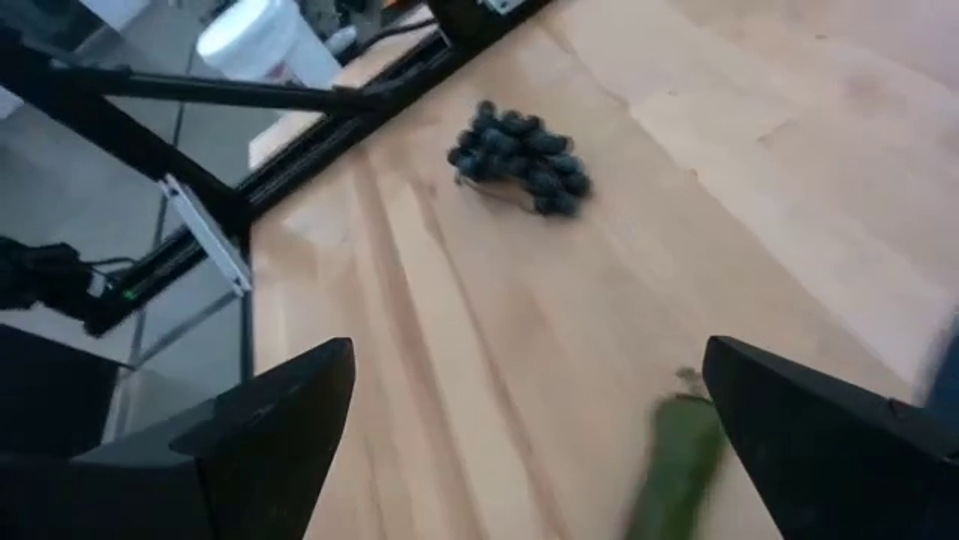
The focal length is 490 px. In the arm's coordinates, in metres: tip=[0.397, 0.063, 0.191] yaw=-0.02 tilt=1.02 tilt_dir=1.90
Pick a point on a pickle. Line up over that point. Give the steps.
Pickle: at (678, 459)
Going straight down, the gripper lands at: (675, 475)
Error right in the picture: about 0.003 m
Error up in the picture: about 0.007 m
Picture right, in the arm's axes = (cos(yaw), sin(yaw)) = (cos(-0.02), sin(-0.02)) = (1.000, -0.020)
Picture up, in the arm's axes = (-sin(yaw), cos(yaw)) = (0.020, 1.000)
Move = error right * picture right + error up * picture up = 0.003 * (1.000, -0.020) + 0.007 * (0.020, 1.000) = (0.003, 0.007) m
Target = tip + move = (0.397, 0.063) + (0.003, 0.007) = (0.400, 0.070) m
Distance to move = sqrt(0.003^2 + 0.007^2) = 0.008 m
Already lined up (within 0.02 m)? 0.008 < 0.02, so yes
